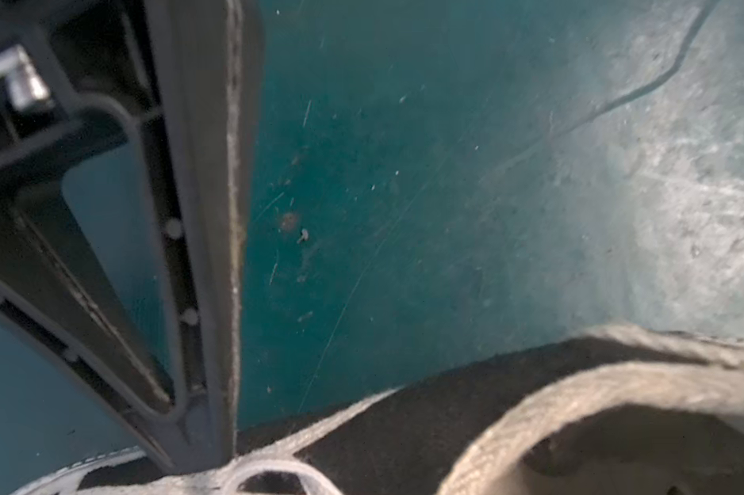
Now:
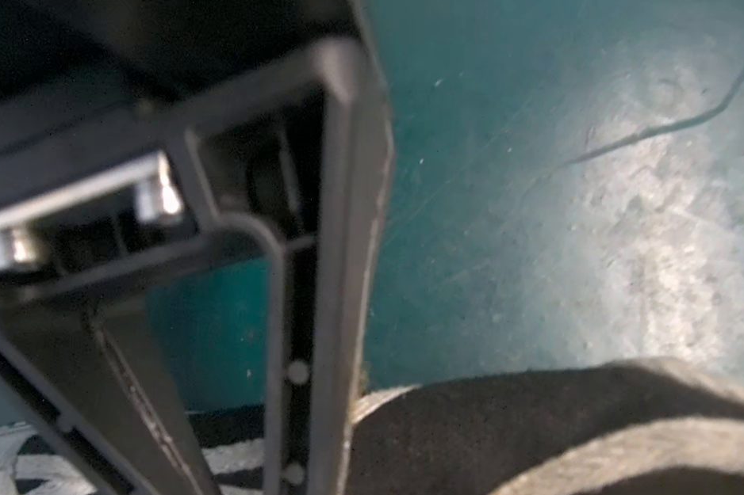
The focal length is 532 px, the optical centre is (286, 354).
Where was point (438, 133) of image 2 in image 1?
[409, 143]
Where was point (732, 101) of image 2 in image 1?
[684, 61]
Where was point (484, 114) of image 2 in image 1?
[449, 118]
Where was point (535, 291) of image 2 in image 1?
[519, 272]
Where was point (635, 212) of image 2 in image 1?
[605, 183]
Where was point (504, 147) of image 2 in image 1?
[471, 145]
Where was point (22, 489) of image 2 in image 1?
out of view
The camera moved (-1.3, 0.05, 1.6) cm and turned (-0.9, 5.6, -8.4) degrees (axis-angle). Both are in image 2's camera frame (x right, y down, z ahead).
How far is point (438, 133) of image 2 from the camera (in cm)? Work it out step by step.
Match in image 1: (409, 143)
Lens distortion: small, but non-square pixels can throw off triangulation
Estimated depth ≈ 15.6 cm
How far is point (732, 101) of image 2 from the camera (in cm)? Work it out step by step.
Match in image 1: (684, 61)
Lens distortion: small, but non-square pixels can throw off triangulation
Estimated depth ≈ 14.3 cm
